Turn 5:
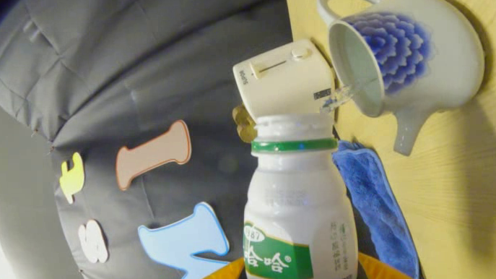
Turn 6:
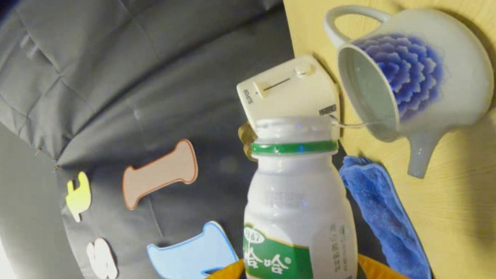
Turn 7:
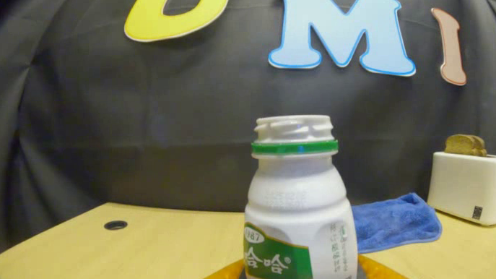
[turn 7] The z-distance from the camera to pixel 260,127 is ninety-seven millimetres.
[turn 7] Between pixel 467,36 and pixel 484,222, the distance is six hundred seventy-three millimetres.
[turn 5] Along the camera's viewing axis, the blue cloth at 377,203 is three hundred twenty-four millimetres out.
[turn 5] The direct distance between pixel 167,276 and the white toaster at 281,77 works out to six hundred seventy-three millimetres.
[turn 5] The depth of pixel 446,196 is one hundred fifty-seven millimetres.
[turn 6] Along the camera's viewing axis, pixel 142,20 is six hundred ninety-four millimetres out.
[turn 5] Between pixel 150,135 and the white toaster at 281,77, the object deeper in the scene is pixel 150,135.
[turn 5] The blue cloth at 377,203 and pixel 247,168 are three hundred forty-seven millimetres apart.
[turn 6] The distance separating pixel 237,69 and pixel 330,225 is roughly seven hundred forty-three millimetres.
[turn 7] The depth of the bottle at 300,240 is seventy-eight millimetres.
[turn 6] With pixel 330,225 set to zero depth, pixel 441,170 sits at seventy-five millimetres.
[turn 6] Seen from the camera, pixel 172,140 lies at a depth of seven hundred fifty-three millimetres.
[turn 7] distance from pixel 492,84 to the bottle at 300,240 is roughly eight hundred forty-nine millimetres
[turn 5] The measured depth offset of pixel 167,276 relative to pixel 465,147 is four hundred thirty-seven millimetres.
